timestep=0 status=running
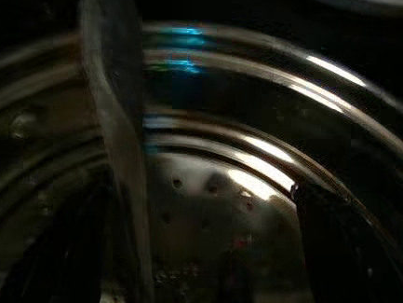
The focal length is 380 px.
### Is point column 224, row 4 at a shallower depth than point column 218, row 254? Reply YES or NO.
NO

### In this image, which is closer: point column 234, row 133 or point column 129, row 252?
point column 129, row 252

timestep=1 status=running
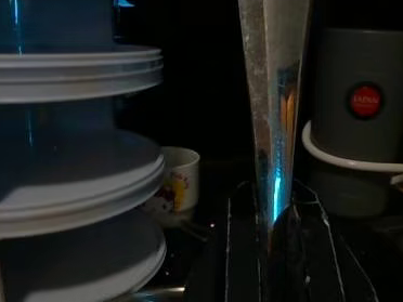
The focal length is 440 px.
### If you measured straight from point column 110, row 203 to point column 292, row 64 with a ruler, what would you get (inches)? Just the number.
12

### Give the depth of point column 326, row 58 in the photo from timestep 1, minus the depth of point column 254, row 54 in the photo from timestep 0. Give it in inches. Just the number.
14

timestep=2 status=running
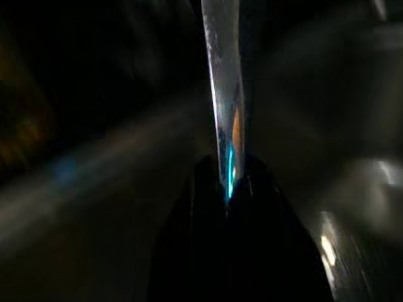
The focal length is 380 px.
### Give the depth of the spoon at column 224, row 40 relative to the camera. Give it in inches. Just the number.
4

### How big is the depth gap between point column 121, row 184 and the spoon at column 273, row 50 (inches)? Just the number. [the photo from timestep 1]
11

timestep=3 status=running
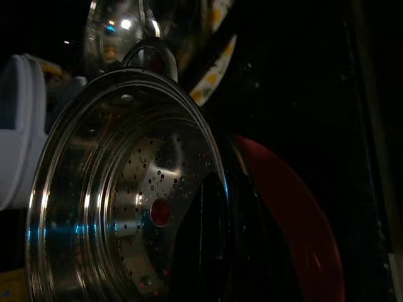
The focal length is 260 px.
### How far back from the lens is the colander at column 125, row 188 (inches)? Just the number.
8

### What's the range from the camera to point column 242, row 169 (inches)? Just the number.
4

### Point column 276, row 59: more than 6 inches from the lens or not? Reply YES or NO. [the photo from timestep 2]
YES

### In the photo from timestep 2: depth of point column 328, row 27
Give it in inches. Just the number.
14

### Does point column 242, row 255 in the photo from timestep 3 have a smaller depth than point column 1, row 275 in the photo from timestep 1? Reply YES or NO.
YES

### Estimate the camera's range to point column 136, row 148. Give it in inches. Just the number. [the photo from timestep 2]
11

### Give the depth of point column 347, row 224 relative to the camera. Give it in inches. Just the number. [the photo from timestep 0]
3

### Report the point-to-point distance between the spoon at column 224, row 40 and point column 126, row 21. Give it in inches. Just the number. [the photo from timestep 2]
9

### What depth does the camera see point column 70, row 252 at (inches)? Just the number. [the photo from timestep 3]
8

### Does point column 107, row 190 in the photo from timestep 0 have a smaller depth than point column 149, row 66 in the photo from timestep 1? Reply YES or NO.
YES

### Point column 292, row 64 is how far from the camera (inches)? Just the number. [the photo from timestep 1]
4

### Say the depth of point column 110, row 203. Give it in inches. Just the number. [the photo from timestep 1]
14

